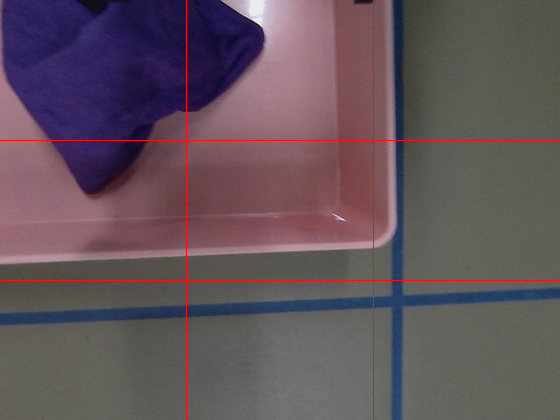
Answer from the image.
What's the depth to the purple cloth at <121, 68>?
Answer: 27.6 centimetres
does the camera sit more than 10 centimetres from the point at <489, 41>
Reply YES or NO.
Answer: YES
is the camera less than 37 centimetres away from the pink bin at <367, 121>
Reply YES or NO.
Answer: YES
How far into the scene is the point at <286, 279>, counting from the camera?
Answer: 33.9 centimetres
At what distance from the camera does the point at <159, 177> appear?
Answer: 32.0 centimetres
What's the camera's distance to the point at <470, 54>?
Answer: 33.4 centimetres
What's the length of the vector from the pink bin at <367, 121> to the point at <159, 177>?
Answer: 16.6 centimetres
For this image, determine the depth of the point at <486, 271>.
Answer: 35.3 centimetres
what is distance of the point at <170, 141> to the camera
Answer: 31.8 centimetres
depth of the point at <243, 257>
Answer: 33.5 centimetres
